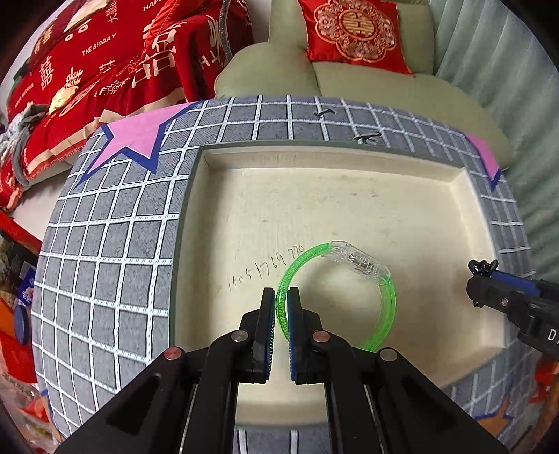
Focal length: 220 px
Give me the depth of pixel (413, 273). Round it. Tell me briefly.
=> Close to 16 centimetres.
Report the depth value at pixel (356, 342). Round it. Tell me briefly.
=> Depth: 14 centimetres.
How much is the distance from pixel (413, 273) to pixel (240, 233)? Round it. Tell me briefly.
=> Straight line: 15 centimetres.
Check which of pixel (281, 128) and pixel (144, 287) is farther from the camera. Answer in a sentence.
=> That's pixel (281, 128).
